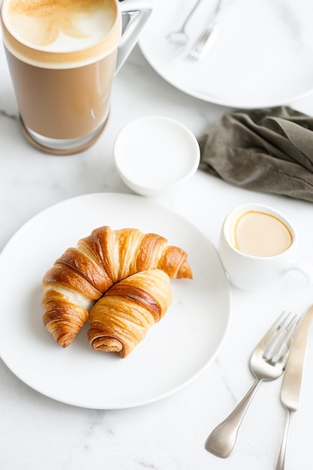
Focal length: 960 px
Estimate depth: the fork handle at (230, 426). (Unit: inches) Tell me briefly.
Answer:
34.2 inches from the camera.
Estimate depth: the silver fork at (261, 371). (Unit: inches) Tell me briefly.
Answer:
35.5 inches from the camera.
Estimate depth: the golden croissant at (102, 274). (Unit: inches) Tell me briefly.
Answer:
35.0 inches from the camera.
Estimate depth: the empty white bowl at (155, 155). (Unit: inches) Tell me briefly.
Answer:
39.6 inches from the camera.
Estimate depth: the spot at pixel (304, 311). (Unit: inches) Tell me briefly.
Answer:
37.2 inches from the camera.
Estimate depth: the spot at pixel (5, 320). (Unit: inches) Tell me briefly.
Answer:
35.2 inches from the camera.
